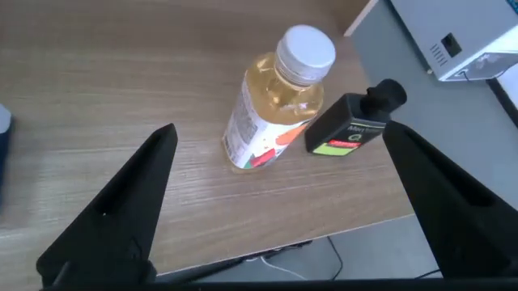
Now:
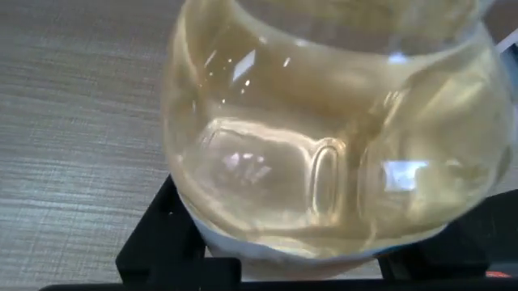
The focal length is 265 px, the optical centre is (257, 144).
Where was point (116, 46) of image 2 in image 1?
[117, 53]
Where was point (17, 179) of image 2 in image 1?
[93, 138]
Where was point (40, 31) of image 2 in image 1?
[64, 47]
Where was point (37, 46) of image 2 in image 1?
[67, 58]
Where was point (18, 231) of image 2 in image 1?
[106, 163]
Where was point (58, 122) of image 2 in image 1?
[101, 105]
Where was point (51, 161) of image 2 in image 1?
[107, 126]
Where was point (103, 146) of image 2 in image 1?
[133, 115]
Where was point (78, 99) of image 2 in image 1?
[108, 90]
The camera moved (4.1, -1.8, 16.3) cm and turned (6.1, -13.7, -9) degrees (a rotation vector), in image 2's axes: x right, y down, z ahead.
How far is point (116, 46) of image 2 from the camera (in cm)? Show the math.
In image 1: (117, 53)
Lens distortion: small
Without the rotation = (117, 53) rotated by (-6.1, 13.7, 9) degrees = (205, 76)
Disparity in x = 205 - 116 = 89 px
Pixels from centre = 205 - 257 = -52 px
Depth = (focal length · move right - pixels from centre · move ahead) / disparity = (265 · 4.1 - (-52) · 16.3) / 89 = (1086.5 - (-847.6)) / 89 = 1934.1 / 89 = 21.7 cm
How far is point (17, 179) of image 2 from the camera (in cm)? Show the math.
In image 1: (93, 138)
Lens distortion: small
Without the rotation = (93, 138) rotated by (-6.1, 13.7, 9) degrees = (171, 147)
Disparity in x = 171 - 17 = 154 px
Pixels from centre = 171 - 257 = -86 px
Depth = (focal length · move right - pixels from centre · move ahead) / disparity = (265 · 4.1 - (-86) · 16.3) / 154 = (1086.5 - (-1401.8)) / 154 = 2488.3 / 154 = 16.2 cm
